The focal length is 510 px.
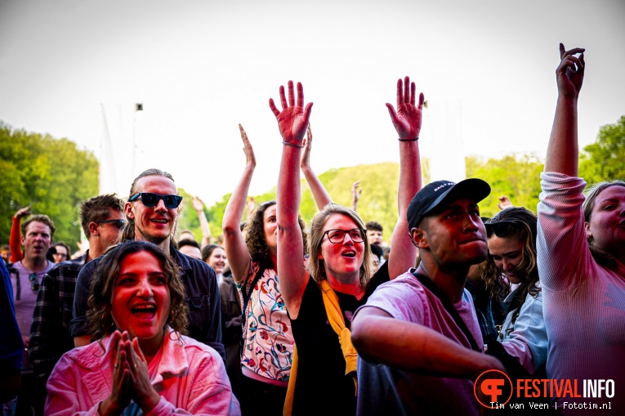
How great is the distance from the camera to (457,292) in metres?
2.33

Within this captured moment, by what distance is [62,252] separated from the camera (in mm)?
9391

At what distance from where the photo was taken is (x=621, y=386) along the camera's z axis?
2340 millimetres

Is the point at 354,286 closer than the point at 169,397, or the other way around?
the point at 169,397

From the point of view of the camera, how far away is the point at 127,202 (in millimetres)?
3629

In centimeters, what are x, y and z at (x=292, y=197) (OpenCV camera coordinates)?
(-12, -6, 305)

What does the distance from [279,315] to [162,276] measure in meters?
1.35

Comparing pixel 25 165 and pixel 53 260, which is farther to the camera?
pixel 25 165

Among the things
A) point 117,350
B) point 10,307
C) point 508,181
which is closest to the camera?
point 117,350

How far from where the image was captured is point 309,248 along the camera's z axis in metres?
3.60

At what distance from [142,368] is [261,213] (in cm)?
250

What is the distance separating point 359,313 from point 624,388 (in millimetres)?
1380

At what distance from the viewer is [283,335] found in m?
3.74

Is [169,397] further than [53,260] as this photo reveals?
No

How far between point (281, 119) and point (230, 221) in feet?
3.49

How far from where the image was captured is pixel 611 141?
32.0 m

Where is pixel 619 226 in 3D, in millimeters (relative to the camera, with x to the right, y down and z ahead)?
(1694, 104, 2838)

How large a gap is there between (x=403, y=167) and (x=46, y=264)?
521cm

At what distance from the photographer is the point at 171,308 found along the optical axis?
2.72 metres

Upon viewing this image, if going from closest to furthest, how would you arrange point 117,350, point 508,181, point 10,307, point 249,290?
1. point 117,350
2. point 10,307
3. point 249,290
4. point 508,181

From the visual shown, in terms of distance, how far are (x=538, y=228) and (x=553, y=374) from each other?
28.3 inches

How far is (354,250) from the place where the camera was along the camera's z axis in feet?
10.9

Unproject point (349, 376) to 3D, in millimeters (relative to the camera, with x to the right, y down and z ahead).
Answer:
(203, 931, 2846)
